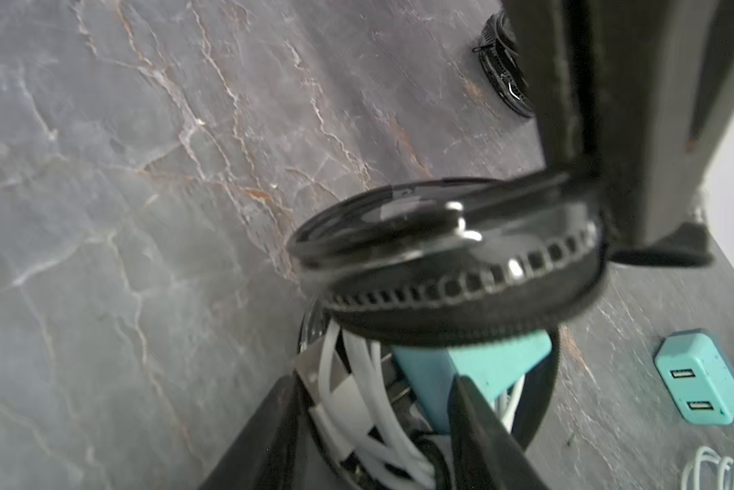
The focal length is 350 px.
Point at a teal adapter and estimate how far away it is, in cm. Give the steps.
Location: (705, 387)
Edges: (672, 397), (727, 362)
Size in pixels = sqrt((727 - 672)**2 + (397 - 362)**2) = 65 px
True size ~ 4.2 cm
Depth = focal length * true size / size in pixels = 350 * 4.2 / 65 = 22.6 cm
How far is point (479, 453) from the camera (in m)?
0.07
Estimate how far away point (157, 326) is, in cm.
9.7
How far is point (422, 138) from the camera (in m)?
0.20
